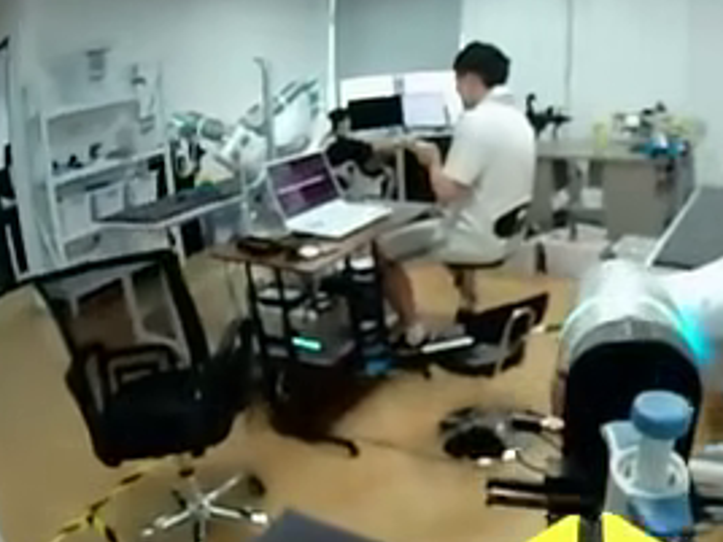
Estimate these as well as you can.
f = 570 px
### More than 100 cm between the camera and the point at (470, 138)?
yes

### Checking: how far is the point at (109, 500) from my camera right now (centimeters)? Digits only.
193.2

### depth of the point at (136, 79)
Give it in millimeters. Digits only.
4522

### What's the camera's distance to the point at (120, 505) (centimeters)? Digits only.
189.2

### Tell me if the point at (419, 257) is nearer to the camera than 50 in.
no

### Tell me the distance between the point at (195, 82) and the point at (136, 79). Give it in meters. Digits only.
0.668

